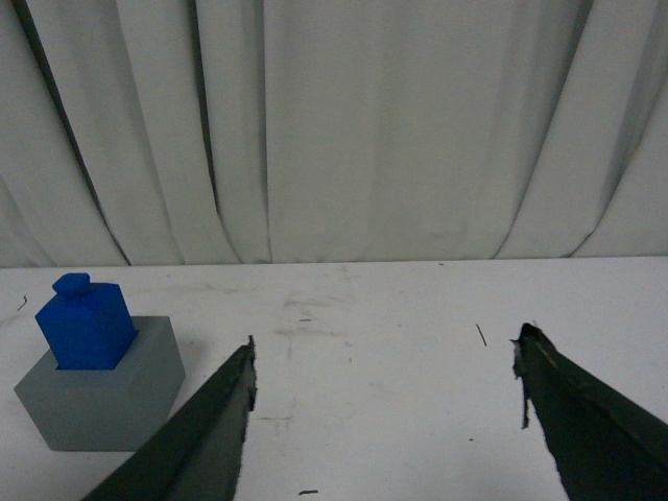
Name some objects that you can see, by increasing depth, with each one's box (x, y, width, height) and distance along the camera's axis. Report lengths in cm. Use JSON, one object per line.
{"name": "blue block with knob", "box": [35, 273, 102, 96], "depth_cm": 31.2}
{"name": "gray box", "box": [15, 316, 170, 135], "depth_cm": 32.9}
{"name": "white curtain", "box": [0, 0, 668, 266], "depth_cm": 49.0}

